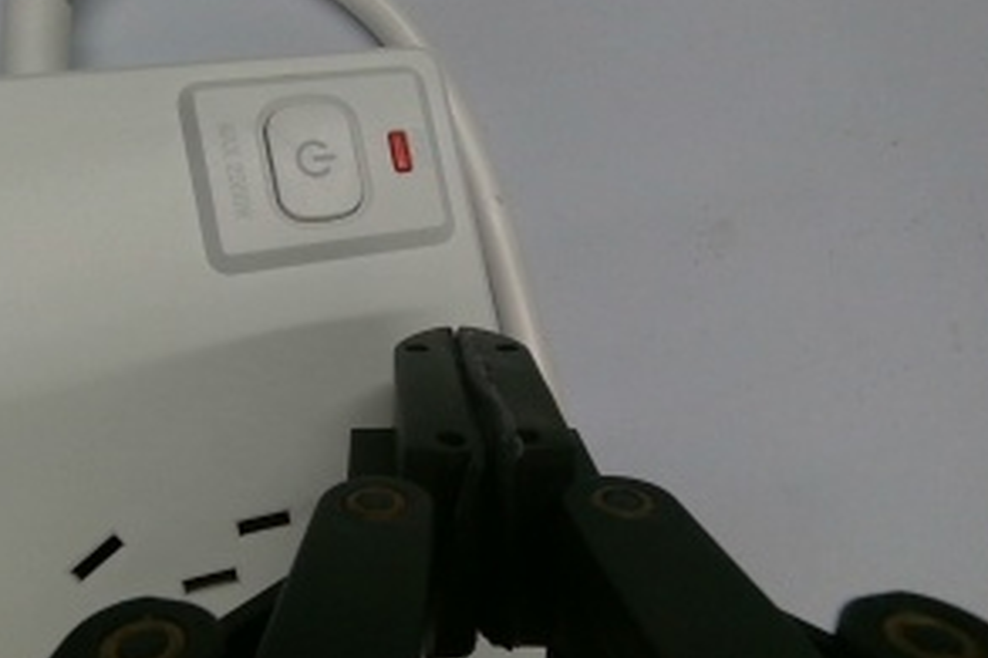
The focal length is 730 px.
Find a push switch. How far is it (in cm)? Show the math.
Position in the image: (308, 126)
Opposite edges: (304, 102), (324, 222)
Size in the image = sqrt((324 - 304)^2 + (222 - 102)^2) = 122 px
Real size ≈ 1.9 cm
Distance from the camera = focal length * real size / size in the image = 730 * 1.9 / 122 = 11.4 cm
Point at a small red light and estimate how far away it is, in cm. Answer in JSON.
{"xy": [402, 156], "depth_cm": 11.5}
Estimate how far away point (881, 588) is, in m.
0.160
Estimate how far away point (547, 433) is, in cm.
7.8
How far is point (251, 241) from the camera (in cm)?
10.8
